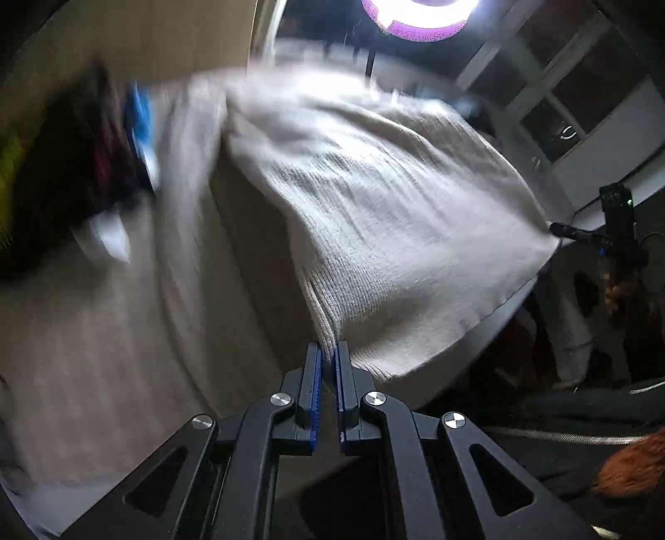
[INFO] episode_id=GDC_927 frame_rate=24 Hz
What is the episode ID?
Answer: The episode ID is GDC_927.
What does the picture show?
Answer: A dark two-fingered gripper is holding or touching a pale ribbed cloth, with another gripper-like device at the cloth's right edge and a bright light above.
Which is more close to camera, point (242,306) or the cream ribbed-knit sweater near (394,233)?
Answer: The cream ribbed-knit sweater near (394,233)
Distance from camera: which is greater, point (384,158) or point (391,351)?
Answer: Point (384,158)
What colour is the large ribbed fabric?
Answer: Cream or off-white
